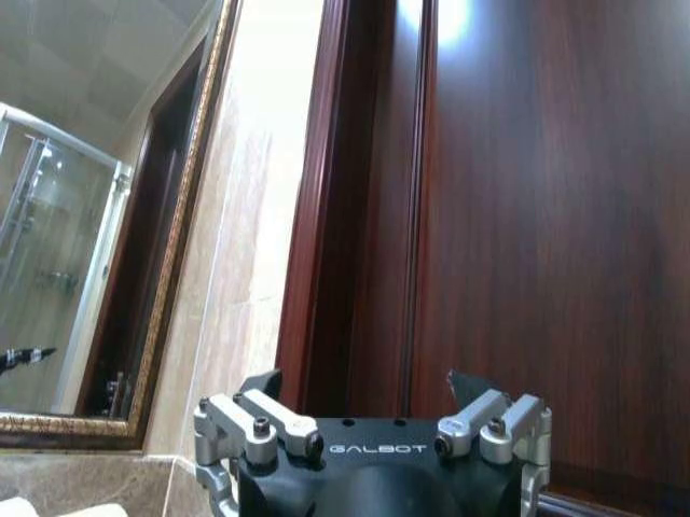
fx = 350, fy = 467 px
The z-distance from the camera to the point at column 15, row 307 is 56.6 cm.
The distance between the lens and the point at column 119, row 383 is 62.4 cm.
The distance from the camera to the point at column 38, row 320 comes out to 57.8 cm.
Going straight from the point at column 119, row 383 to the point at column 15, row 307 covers 17.8 cm.
